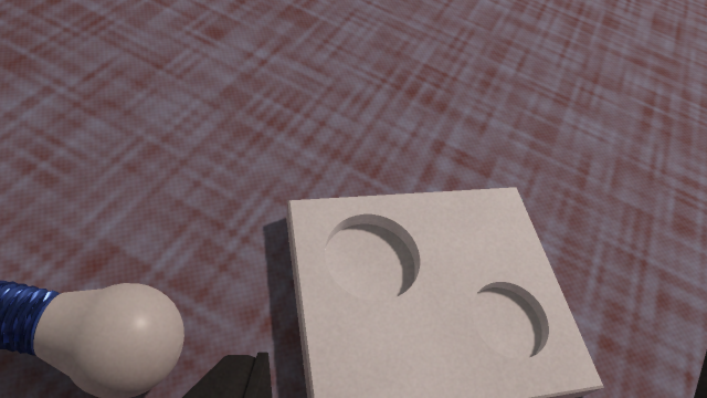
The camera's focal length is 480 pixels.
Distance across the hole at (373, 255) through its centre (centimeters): 2.2
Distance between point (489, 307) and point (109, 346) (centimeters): 7.8
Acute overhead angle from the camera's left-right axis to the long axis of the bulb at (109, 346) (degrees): 9
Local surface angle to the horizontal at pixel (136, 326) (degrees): 23
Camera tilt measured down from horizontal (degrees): 54
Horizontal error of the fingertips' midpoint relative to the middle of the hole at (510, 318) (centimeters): 2.2
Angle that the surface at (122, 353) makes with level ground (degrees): 34
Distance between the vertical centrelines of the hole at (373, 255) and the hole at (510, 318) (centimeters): 3.3
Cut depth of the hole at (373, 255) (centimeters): 0.5
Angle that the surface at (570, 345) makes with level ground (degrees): 0
